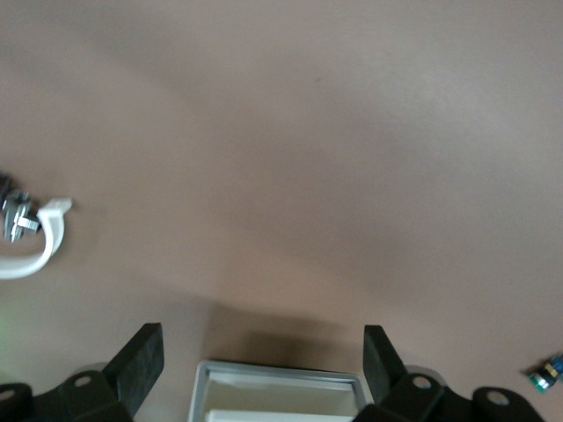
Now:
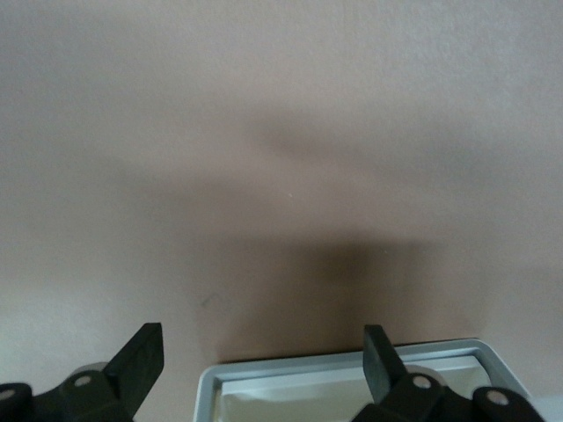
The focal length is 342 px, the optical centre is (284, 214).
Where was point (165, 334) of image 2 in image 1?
[185, 339]
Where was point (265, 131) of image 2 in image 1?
[277, 264]
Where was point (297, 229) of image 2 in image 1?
[278, 306]
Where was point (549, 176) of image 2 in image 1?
[407, 310]
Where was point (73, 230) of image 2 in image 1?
[160, 283]
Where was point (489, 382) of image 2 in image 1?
[354, 401]
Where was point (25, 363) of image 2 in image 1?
[95, 337]
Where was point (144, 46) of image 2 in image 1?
[234, 222]
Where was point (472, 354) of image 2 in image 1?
[350, 383]
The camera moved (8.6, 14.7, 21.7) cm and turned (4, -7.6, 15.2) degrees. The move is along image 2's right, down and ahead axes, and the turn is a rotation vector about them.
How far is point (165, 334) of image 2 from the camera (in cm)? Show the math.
Match in image 1: (185, 339)
Lens distortion: small
Without the rotation = (185, 339) rotated by (-4, 7.6, -15.2) degrees = (269, 379)
Shift in x = 269 − 165 = 104 px
Pixels from centre = 269 − 284 = -15 px
Depth = (focal length × move right − pixels from centre × move ahead) ÷ shift = (342 × 8.6 − (-15) × 21.7) ÷ 104 = (2941.2 − (-325.5)) ÷ 104 = 3266.7 ÷ 104 = 31.4 cm
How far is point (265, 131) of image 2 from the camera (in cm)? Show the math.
Match in image 1: (277, 264)
Lens distortion: small
Without the rotation = (277, 264) rotated by (-4, 7.6, -15.2) degrees = (339, 283)
Shift in y = 283 − 131 = 152 px
Pixels from centre = 283 − 214 = 69 px
Depth = (focal length × move down − pixels from centre × move ahead) ÷ shift = (342 × 14.7 − 69 × 21.7) ÷ 152 = (5027.4 − 1497.3) ÷ 152 = 3530.1 ÷ 152 = 23.2 cm
